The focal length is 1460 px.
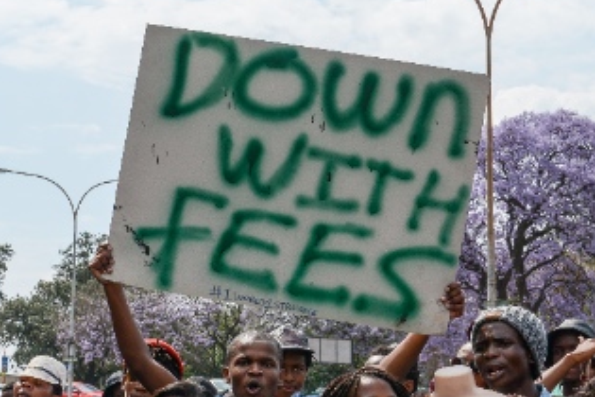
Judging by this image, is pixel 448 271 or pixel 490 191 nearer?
pixel 448 271

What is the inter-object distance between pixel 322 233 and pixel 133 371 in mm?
873

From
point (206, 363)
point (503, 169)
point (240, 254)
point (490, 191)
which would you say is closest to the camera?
point (240, 254)

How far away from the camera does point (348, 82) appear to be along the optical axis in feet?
16.8

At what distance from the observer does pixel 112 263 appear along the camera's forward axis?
501 centimetres

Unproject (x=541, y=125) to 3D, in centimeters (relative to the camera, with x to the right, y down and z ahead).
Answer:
(684, -204, 4117)

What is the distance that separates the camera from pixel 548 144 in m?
40.8

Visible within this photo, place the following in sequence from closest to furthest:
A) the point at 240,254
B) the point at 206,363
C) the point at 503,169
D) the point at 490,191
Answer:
the point at 240,254, the point at 490,191, the point at 503,169, the point at 206,363

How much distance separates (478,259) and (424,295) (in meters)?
34.4

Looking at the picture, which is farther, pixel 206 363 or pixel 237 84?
pixel 206 363

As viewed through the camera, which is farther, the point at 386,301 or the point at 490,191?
the point at 490,191

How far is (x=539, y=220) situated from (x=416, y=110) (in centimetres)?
3591

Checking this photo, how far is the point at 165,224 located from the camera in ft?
16.5

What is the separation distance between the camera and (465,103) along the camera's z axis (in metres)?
5.14

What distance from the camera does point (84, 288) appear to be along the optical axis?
229 ft

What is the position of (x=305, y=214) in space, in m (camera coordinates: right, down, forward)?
(0.03, 0.06, 5.07)

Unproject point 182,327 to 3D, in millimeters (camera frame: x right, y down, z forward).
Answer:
(-4352, 4886, 55075)

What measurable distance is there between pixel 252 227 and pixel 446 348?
116 ft

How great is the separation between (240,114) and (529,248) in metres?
36.1

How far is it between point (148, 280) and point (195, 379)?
37 centimetres

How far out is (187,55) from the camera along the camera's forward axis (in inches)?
201

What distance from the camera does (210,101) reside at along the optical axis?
5112mm

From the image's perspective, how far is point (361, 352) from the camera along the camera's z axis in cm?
4917
